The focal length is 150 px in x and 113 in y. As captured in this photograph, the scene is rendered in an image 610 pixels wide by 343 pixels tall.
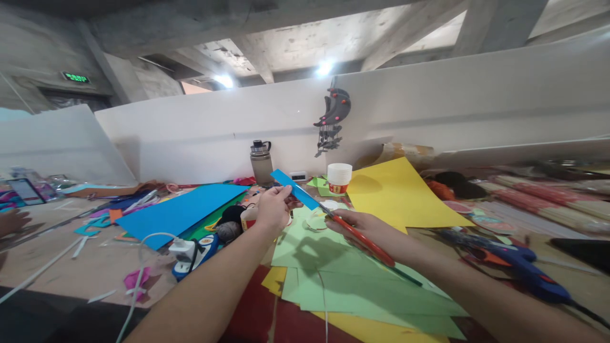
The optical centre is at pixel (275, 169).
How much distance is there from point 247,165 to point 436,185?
26.04 inches

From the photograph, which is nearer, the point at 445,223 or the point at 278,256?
the point at 278,256

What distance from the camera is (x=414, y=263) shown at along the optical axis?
7.22 inches

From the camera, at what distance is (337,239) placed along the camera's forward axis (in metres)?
0.32

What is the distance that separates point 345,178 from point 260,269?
375 mm

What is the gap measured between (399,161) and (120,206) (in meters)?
0.99

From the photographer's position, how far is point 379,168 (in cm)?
49.3

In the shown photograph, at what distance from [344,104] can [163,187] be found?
0.84 meters

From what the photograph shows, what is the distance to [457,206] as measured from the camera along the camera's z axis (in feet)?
1.25

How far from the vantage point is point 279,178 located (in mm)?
346

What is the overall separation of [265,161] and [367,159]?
16.16 inches

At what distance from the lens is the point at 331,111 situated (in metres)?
0.45

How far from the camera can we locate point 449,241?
0.30m

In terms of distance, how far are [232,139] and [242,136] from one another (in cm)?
4.9

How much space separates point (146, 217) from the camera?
475mm

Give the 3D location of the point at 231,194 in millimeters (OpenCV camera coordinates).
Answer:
(-164, 122, 564)

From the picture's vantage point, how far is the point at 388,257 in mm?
194

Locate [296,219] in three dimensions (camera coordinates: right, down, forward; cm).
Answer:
(5.8, 17.5, 40.4)

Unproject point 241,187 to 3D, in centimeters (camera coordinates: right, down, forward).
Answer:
(-13.8, 9.9, 62.3)
